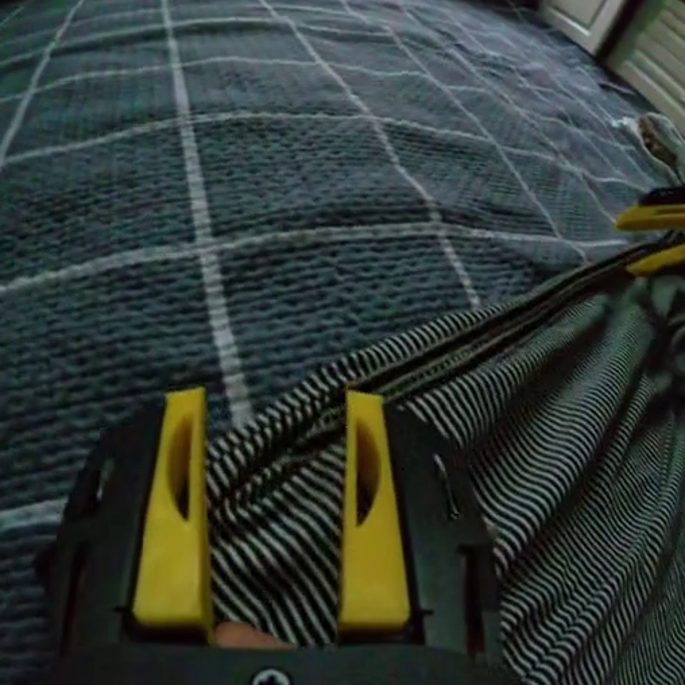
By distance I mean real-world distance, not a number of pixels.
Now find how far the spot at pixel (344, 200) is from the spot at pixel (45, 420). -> 40.9 cm
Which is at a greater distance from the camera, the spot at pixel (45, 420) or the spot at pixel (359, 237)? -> the spot at pixel (359, 237)
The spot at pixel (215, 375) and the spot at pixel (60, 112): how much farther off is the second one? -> 12.5 cm
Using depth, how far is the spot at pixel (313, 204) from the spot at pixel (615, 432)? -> 46.0 cm
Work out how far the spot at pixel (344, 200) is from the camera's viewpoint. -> 46.4 cm
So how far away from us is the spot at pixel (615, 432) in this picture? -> 40.1 cm
